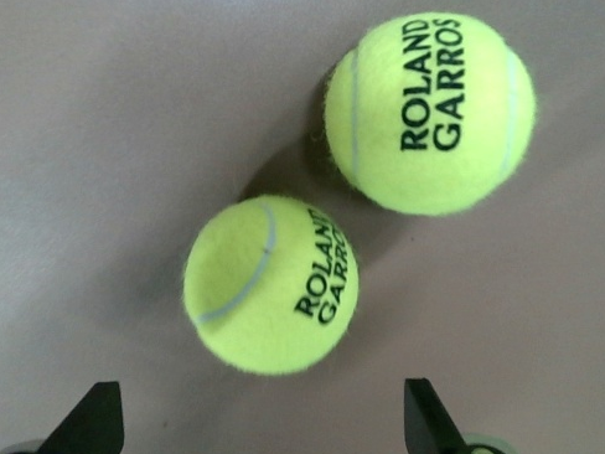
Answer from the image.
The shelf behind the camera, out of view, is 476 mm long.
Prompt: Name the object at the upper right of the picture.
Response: a tennis ball

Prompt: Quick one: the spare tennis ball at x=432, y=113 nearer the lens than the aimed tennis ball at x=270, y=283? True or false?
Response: True

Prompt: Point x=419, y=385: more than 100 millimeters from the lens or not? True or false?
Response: True

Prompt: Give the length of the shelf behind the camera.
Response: 476 mm

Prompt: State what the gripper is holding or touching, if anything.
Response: The gripper isn't holding or touching anything; its jaws are open and empty.

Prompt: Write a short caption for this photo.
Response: Two yellow-green tennis balls rest on a plain greyish surface in front of a dark gripper.

